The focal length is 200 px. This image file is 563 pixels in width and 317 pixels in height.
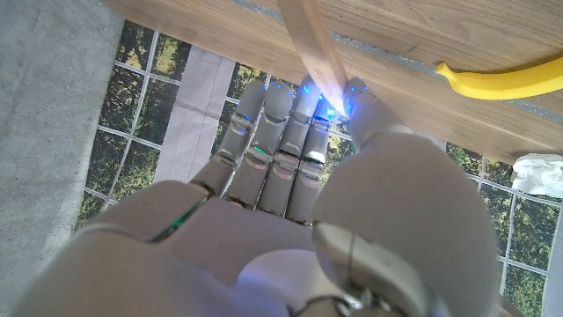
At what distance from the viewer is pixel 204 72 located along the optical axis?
2.043ft

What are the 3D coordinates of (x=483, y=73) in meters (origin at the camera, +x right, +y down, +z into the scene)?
(0.316, -0.135, 0.315)

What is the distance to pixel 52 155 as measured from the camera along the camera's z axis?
0.552 meters

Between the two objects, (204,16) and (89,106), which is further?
(89,106)

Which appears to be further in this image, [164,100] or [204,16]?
[164,100]

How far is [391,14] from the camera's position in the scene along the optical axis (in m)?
0.277

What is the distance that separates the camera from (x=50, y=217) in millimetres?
598

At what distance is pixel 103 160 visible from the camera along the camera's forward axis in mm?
638

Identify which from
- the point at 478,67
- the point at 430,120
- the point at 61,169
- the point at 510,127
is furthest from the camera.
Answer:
the point at 61,169

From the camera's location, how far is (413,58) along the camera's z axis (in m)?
0.338

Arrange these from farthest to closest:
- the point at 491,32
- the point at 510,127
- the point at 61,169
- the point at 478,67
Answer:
the point at 61,169 → the point at 510,127 → the point at 478,67 → the point at 491,32

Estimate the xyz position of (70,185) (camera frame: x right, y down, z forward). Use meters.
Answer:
(-0.677, 0.059, 0.625)

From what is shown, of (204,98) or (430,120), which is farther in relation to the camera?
(204,98)

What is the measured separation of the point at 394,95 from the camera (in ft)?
1.540

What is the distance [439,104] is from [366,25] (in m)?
0.264

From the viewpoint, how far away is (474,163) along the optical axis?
0.611 metres

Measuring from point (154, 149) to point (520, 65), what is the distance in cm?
82.5

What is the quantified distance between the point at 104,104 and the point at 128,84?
0.099 meters

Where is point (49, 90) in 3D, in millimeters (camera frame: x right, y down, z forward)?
(-596, -175, 501)

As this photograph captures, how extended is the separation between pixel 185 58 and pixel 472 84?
2.360 ft

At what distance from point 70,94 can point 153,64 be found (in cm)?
22.5

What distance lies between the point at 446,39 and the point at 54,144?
3.006 feet

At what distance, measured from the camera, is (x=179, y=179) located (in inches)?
24.37
